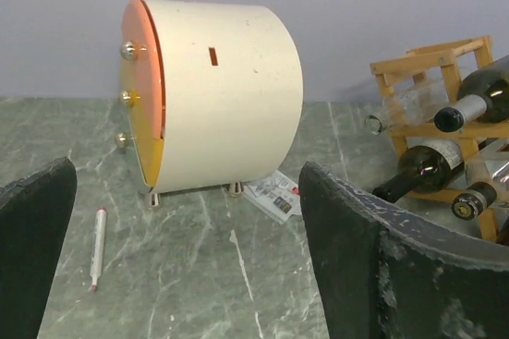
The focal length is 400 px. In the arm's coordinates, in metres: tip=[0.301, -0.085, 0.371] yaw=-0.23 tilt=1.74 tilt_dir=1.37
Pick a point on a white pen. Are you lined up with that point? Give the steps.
White pen: pixel (95, 271)
Where the gripper would land, going straight down: below the image
Gap right in the image ~ -0.053 m
Gap up in the image ~ 0.138 m
Image right, in the arm's axes = (cos(yaw), sin(yaw)) = (cos(-0.23), sin(-0.23)) = (0.974, -0.228)
Image up, in the arm's axes = (-sin(yaw), cos(yaw)) = (0.228, 0.974)
Move = gap right * image right + gap up * image up = -0.053 * (0.974, -0.228) + 0.138 * (0.228, 0.974) = (-0.020, 0.146) m
Goal = tip + move = (0.301, -0.085) + (-0.020, 0.146) = (0.281, 0.061) m
Distance to move = sqrt((-0.020)**2 + 0.146**2) = 0.147 m
Lined up (within 0.02 m)? 0.147 >= 0.02, so no
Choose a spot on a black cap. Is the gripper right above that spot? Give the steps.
Black cap: pixel (449, 118)
Where the gripper would land, going straight down: below the image
Gap right in the image ~ 0.317 m
Gap up in the image ~ 0.240 m
Image right, in the arm's axes = (cos(yaw), sin(yaw)) = (cos(-0.23), sin(-0.23)) = (0.974, -0.228)
Image up, in the arm's axes = (-sin(yaw), cos(yaw)) = (0.228, 0.974)
Move = gap right * image right + gap up * image up = 0.317 * (0.974, -0.228) + 0.240 * (0.228, 0.974) = (0.363, 0.161) m
Goal = tip + move = (0.301, -0.085) + (0.363, 0.161) = (0.664, 0.076) m
Distance to move = sqrt(0.363**2 + 0.161**2) = 0.397 m
Lined up (within 0.02 m)? 0.397 >= 0.02, so no
